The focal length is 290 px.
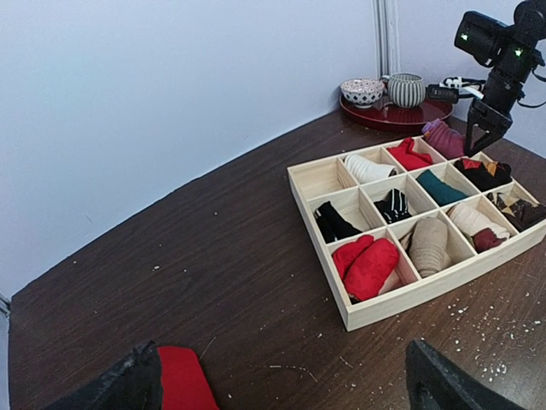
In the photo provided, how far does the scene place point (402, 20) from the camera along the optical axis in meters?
0.64

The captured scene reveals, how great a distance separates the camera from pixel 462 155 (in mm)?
411

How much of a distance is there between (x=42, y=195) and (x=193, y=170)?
0.32 metres

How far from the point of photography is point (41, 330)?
13.78 inches

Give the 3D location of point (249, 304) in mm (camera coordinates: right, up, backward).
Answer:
(-40, -115, -349)

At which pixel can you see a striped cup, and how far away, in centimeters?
(406, 88), 62.0 centimeters

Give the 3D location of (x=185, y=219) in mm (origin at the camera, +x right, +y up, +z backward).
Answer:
(-170, -12, -494)

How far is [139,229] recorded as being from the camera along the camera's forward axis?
1.637 feet

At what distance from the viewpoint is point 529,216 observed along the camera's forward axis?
291 mm

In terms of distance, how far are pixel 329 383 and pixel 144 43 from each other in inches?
22.63

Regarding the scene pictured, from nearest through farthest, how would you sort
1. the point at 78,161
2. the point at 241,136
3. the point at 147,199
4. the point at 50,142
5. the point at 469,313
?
the point at 469,313
the point at 50,142
the point at 78,161
the point at 147,199
the point at 241,136

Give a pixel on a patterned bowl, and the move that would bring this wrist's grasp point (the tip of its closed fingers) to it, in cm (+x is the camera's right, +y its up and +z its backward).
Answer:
[362, 90], offset (20.2, 35.9, -55.9)

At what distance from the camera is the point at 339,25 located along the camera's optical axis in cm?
61.8

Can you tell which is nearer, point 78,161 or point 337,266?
point 337,266

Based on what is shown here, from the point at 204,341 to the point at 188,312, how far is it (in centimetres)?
5.1

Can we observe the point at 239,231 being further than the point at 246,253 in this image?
Yes

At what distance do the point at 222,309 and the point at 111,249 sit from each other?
276 mm

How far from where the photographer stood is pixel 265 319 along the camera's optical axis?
0.33 meters

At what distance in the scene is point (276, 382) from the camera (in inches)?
10.64
